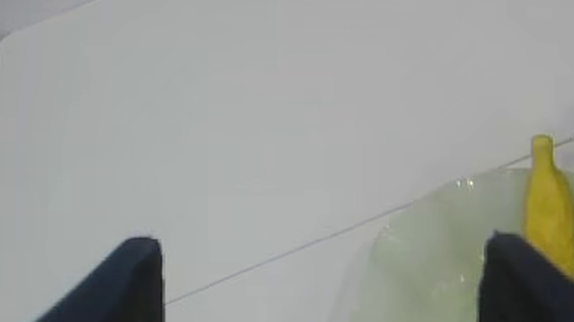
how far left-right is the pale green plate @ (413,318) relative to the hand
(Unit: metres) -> 0.072 m right
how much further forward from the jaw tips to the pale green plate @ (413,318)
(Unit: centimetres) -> roughly 33.3 cm
